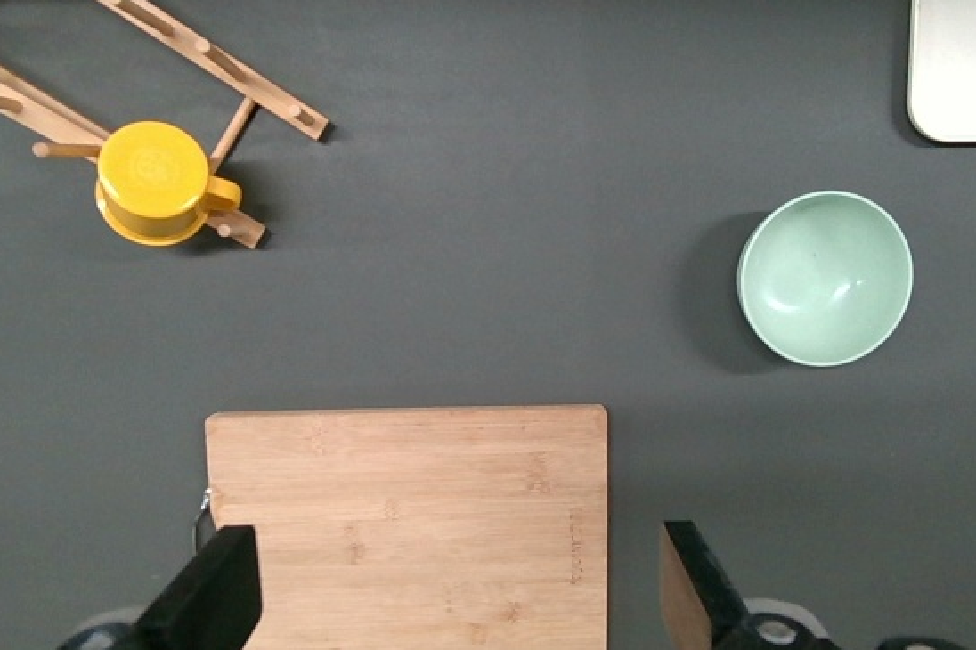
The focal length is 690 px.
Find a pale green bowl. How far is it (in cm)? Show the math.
Location: (827, 262)
Opposite edges: (789, 204), (864, 355)
Size in the image = sqrt((864 - 789)^2 + (355 - 204)^2) = 169 px
True size: about 13.4 cm
Depth = focal length * true size / size in the image = 690 * 13.4 / 169 = 54.7 cm
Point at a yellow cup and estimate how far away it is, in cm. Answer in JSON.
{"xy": [157, 191], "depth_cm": 45.7}
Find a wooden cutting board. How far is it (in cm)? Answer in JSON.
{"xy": [435, 538], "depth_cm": 58.1}
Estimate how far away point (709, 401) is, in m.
0.591
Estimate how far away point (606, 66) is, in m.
0.562
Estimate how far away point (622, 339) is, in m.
0.583
